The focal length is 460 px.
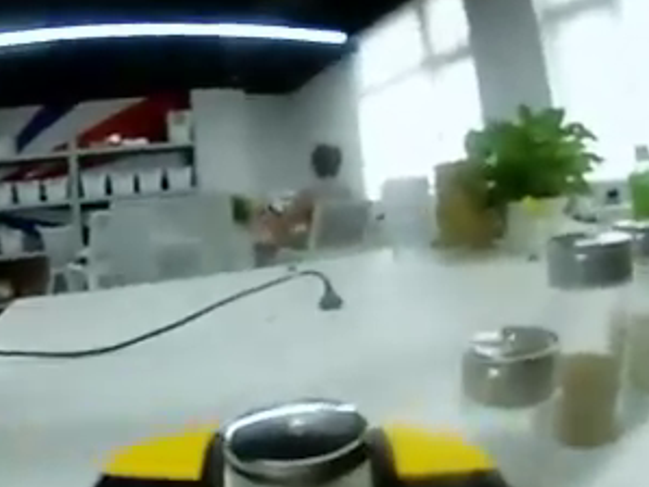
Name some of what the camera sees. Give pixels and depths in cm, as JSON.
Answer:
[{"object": "white desk", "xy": [137, 390], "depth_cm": 37.8}, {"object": "potted plant", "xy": [532, 157], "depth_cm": 97.7}]

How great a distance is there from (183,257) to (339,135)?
388.8 cm

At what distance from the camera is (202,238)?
155.4 cm

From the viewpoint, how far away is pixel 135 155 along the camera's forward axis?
4.965 m

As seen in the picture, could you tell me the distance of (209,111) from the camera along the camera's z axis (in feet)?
17.780

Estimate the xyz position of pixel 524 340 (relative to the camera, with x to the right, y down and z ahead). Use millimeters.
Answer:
(87, 42, 180)

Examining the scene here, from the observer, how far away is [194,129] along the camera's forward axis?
208.91 inches

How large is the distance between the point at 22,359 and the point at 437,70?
3754mm

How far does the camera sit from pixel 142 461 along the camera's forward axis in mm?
88

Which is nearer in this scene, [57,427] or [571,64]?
[57,427]

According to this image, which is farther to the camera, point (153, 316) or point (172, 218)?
point (172, 218)

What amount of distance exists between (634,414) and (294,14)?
444.5 cm

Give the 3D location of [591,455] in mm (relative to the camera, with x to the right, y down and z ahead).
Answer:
(155, 122, 207)

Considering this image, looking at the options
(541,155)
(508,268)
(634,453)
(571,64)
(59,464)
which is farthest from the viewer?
(571,64)

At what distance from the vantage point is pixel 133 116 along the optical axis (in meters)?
5.019

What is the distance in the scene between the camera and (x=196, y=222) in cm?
155.7

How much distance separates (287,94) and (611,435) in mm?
6144

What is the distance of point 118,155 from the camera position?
487.4 centimetres
